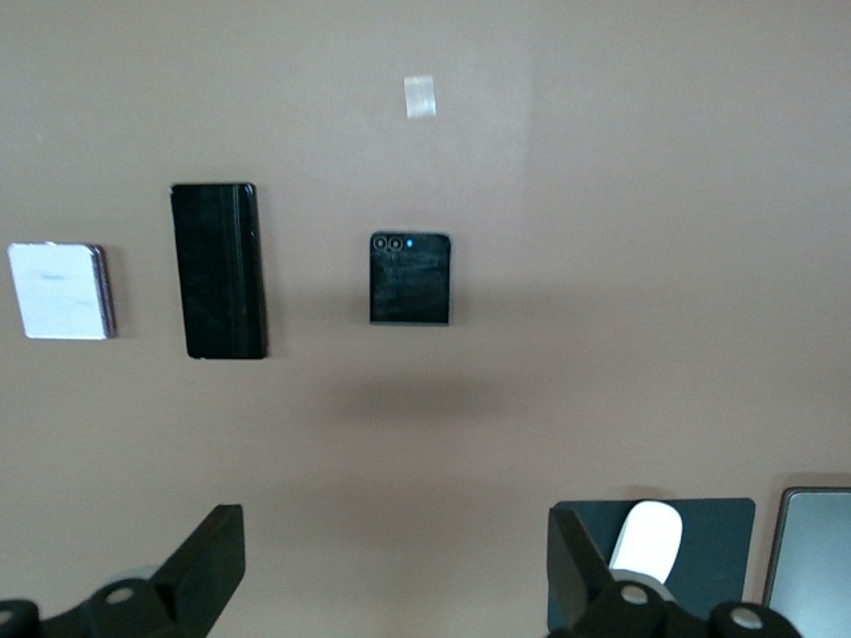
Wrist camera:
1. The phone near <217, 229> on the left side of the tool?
Yes
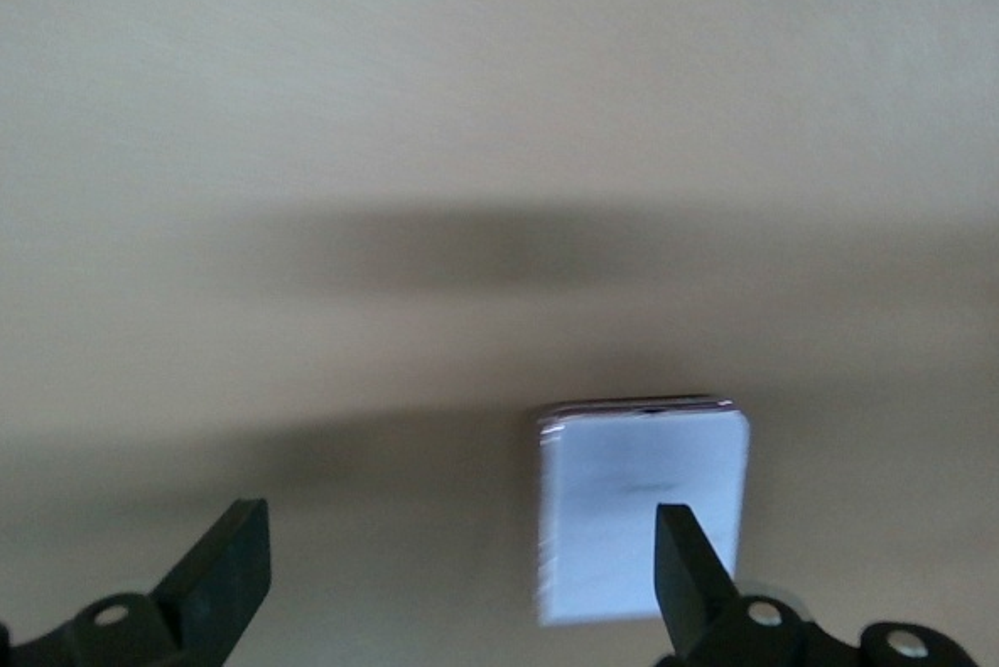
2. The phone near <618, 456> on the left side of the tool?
No
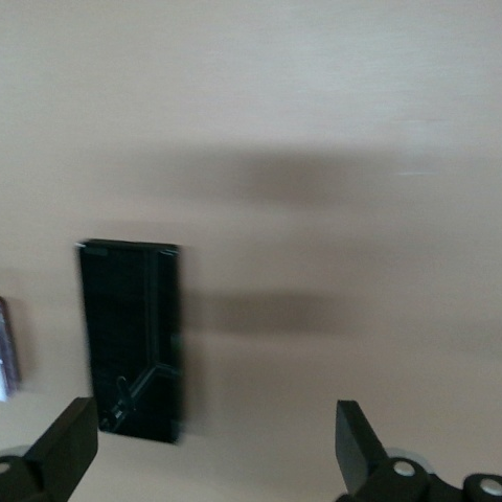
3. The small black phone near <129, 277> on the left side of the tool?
Yes
